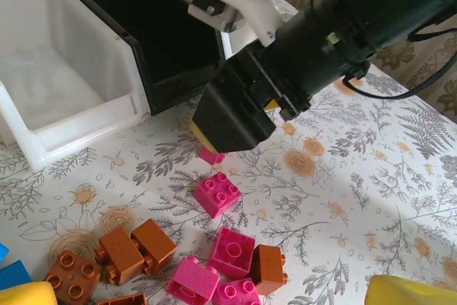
1. Wiping the photo from its left edge toward its right edge, which gets reached sooner, the pink lego at <193, 283> or the orange-brown lego at <74, 275>?
The orange-brown lego
2. Which side of the pink lego at <193, 283> needs a block so the orange lego at <117, 252> can't slide sideways into it, right or left, from the camera's view?
Left
3. Bucketing x into two bins where bin 0 is the left half, which does the orange-brown lego at <74, 275> fall in, column 0 or column 1?
Column 0
